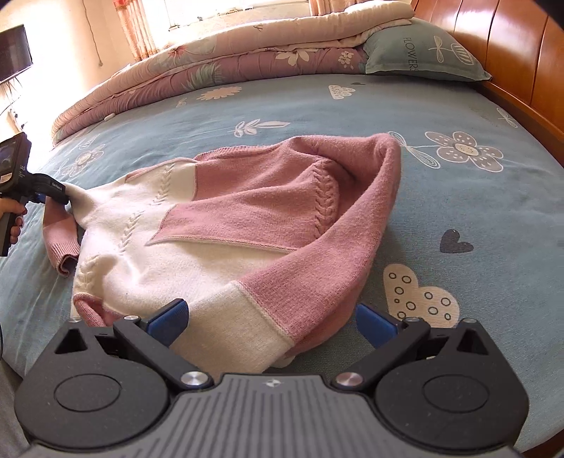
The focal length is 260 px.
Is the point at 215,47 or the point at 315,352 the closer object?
the point at 315,352

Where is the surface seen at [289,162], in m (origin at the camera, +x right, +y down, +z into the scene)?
(0.020, -0.096, 0.308)

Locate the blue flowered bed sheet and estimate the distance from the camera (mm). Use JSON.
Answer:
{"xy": [458, 218], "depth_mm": 249}

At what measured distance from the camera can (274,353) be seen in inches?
5.32

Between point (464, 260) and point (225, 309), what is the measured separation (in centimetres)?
22.9

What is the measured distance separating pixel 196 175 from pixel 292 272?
250mm

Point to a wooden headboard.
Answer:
(510, 53)

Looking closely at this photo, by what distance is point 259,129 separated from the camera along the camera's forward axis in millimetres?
471

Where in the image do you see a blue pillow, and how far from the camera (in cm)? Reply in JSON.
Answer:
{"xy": [423, 49], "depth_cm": 53.5}

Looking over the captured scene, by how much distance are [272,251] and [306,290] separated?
0.072 meters

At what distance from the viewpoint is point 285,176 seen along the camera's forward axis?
302 mm

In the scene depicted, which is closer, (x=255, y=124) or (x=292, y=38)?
(x=255, y=124)

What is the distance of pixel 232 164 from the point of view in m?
0.340

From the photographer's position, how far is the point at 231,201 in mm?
271

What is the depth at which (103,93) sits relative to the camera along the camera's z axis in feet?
2.926

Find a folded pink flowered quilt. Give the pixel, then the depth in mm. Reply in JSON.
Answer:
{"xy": [211, 67], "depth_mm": 797}

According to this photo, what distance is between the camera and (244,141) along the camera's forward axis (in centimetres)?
44.8

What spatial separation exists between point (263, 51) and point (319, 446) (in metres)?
1.024

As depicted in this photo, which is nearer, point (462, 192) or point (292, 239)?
point (292, 239)

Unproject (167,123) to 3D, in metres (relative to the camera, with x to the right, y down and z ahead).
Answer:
(-0.284, -0.320, 0.619)

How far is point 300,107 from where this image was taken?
52.6 centimetres
